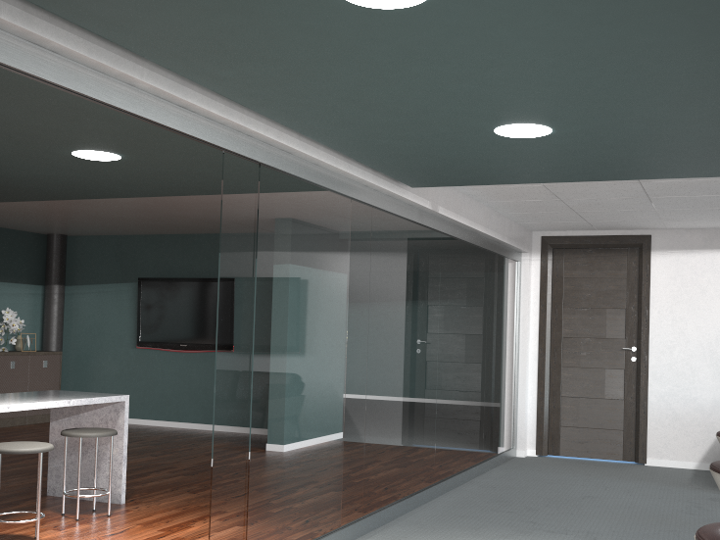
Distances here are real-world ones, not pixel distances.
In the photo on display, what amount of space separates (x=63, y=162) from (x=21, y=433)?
5133 millimetres

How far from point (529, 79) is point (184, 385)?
7.70m

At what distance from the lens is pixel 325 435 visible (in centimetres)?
447

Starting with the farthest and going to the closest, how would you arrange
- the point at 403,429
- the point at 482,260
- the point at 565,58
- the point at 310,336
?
the point at 482,260 > the point at 403,429 > the point at 310,336 > the point at 565,58

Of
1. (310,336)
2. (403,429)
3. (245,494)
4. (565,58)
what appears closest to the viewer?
(565,58)

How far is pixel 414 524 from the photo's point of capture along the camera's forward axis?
17.0 ft

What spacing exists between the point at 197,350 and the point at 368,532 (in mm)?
5285

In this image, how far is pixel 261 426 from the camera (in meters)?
3.87

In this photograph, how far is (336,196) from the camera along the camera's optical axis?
459 centimetres

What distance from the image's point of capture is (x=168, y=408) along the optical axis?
10.0m

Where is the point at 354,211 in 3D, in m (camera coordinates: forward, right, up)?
(4.79, -0.03, 0.32)

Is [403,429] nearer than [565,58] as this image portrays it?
No

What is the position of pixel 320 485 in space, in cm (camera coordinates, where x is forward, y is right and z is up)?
(441, -20, -110)

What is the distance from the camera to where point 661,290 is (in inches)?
313

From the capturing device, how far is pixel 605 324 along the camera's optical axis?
8.18 m

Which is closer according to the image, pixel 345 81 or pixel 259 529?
pixel 345 81

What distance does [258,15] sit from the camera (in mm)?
2498

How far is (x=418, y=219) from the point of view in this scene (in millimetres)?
5696

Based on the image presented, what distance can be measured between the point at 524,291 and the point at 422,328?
110 inches

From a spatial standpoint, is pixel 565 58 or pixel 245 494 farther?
pixel 245 494

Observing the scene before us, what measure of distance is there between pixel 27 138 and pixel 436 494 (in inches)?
139

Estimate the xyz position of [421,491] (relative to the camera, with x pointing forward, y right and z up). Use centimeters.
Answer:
(579, 42, -149)

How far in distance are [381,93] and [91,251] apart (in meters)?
8.13
